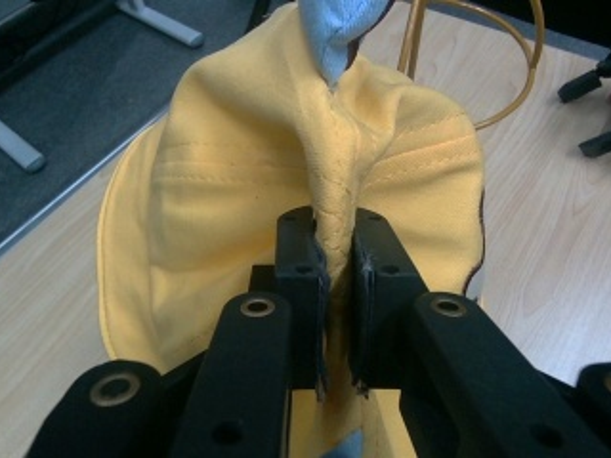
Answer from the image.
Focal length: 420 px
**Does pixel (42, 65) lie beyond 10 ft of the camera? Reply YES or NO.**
NO

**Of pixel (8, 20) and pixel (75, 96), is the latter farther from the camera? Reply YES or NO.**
NO

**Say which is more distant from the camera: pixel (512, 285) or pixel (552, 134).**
pixel (552, 134)

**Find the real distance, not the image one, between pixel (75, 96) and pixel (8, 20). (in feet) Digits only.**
2.2

